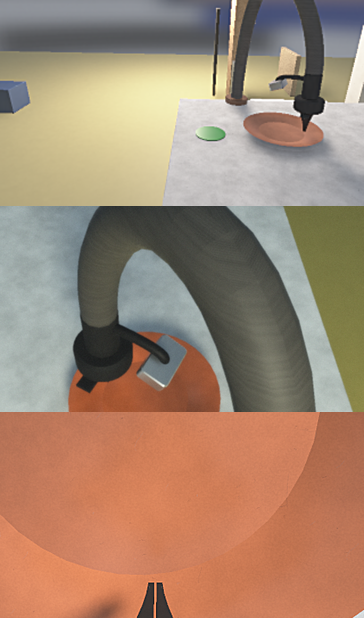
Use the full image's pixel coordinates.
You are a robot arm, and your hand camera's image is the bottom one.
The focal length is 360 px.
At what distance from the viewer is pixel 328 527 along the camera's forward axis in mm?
146

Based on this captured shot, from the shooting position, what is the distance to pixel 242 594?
158 mm

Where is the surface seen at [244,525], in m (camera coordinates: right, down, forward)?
(0.025, 0.004, 0.151)

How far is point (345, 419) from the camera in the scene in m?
0.131

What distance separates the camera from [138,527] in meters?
0.149

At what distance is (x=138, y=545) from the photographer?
15.3cm

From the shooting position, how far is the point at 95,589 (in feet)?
0.519

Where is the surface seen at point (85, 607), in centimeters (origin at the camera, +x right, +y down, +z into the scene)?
(-4.2, 4.1, 15.9)

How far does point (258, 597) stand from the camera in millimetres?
158

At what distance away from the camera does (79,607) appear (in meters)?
0.158

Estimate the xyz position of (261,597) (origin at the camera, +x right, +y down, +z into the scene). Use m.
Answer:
(0.033, 0.035, 0.158)

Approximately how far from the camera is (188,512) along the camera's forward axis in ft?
0.482
